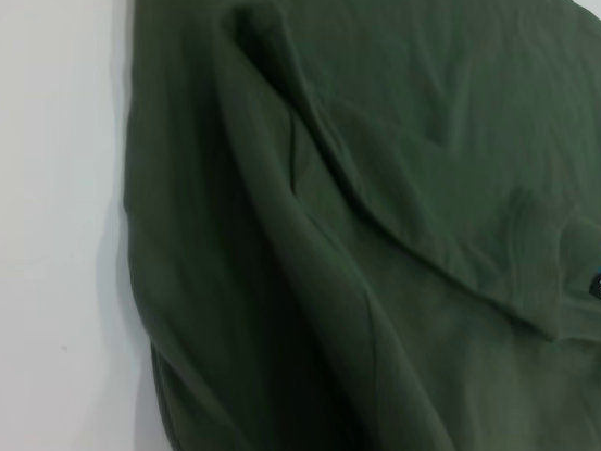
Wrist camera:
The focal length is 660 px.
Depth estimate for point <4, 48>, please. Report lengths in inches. 8.4
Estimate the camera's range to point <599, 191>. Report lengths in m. 0.401
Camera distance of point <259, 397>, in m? 0.212
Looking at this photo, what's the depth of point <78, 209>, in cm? 20.9
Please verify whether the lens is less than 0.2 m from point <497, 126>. No.
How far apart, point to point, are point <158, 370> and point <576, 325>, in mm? 223
